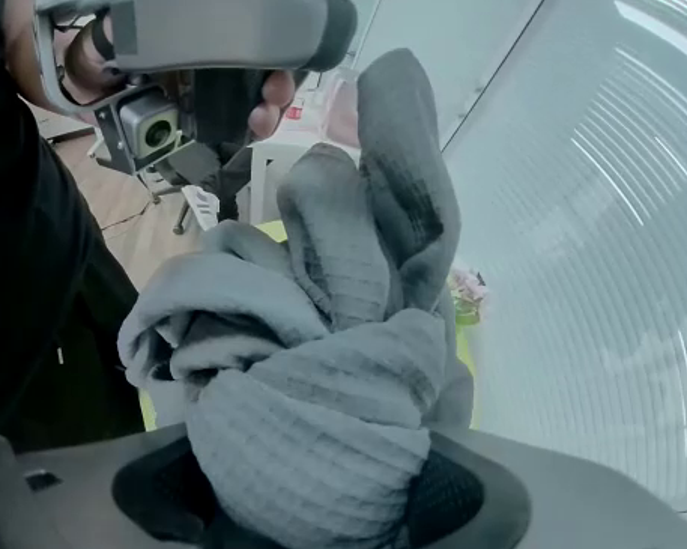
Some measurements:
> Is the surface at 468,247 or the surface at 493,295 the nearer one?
The surface at 493,295
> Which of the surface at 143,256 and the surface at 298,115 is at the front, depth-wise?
The surface at 298,115
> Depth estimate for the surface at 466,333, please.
Approximately 66.2 cm
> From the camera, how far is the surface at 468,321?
Approximately 50.0 cm
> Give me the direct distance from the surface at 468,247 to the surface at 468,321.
Approximately 27.8 cm
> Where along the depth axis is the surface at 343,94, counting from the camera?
Approximately 74.0 cm
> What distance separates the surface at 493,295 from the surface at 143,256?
Approximately 171.7 cm
